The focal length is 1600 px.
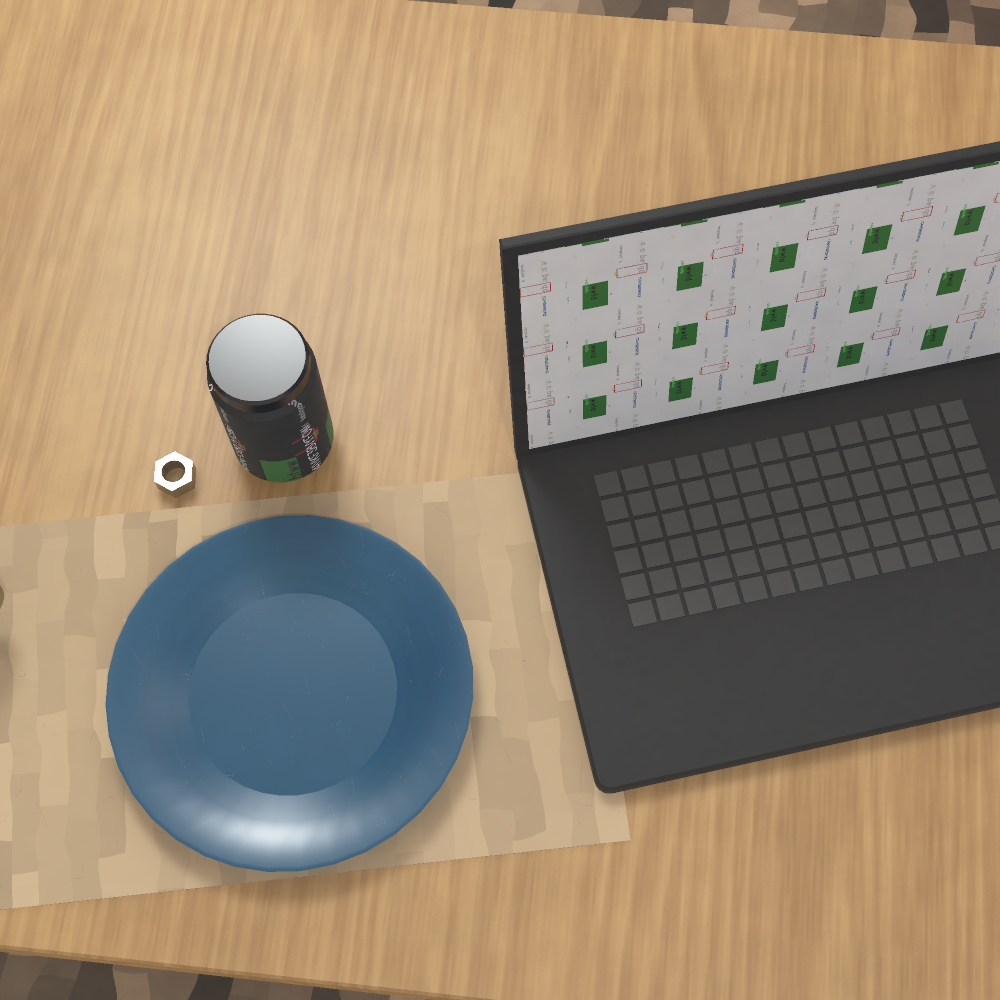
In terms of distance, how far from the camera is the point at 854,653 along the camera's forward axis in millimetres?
1047

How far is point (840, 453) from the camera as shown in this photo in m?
1.101

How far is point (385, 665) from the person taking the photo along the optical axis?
1.056 metres

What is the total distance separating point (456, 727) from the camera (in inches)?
40.38

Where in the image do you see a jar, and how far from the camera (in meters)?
(270, 397), 0.998 meters

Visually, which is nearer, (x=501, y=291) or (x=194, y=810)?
(x=194, y=810)

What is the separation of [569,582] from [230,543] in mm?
229

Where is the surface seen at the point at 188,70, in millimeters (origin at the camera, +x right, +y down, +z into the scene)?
(-242, -334, 1244)

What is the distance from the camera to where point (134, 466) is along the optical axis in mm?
1118

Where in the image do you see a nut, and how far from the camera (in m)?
[168,466], 1.110 m

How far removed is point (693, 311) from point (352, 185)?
32.8cm

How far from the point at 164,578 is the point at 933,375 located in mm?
548

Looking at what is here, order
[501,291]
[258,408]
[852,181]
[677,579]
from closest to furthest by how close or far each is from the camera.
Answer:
1. [852,181]
2. [258,408]
3. [677,579]
4. [501,291]

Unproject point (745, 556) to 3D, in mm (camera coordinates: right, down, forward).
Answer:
(164, 38, 1072)

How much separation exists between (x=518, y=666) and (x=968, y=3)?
140.0 cm

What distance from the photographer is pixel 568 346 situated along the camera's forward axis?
1.007 meters

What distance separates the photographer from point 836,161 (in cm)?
120.5

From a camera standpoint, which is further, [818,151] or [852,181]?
[818,151]

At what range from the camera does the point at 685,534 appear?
42.51 inches
